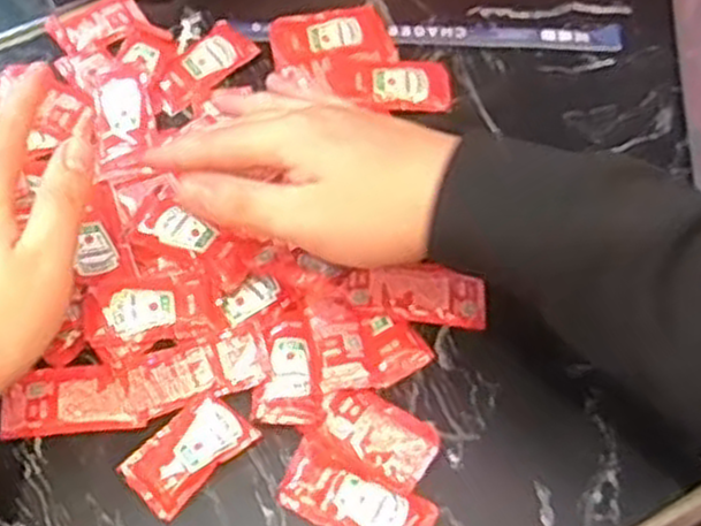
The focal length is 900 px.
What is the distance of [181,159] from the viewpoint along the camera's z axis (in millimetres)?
462

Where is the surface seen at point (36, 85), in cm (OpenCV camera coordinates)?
(-16.4, -9.3, 45.9)

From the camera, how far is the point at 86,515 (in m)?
0.45

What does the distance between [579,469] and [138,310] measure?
242mm

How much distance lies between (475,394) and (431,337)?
0.04 meters

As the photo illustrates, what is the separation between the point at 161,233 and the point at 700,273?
27.9 cm

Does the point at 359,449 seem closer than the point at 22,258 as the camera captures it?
No

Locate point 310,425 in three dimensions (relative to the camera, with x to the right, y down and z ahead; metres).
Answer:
(-0.021, 0.083, 0.465)

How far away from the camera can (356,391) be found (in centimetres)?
47.3

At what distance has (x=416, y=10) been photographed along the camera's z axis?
0.62 metres

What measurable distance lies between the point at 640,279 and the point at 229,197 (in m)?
0.18

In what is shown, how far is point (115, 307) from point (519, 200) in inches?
8.67

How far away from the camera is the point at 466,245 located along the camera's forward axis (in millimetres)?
433

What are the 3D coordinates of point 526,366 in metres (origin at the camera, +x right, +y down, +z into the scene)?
(0.093, 0.055, 0.493)

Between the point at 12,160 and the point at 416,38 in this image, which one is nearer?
the point at 12,160

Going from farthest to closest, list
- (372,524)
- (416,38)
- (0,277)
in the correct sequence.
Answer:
(416,38) → (372,524) → (0,277)

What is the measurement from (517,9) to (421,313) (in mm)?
246

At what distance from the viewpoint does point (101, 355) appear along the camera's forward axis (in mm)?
479

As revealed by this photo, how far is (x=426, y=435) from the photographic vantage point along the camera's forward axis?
466mm

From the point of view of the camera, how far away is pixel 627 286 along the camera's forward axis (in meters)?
0.38

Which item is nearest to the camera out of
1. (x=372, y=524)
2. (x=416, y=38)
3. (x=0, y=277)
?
(x=0, y=277)

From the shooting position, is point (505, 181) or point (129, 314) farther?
point (129, 314)

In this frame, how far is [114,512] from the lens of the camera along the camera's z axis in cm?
44.6
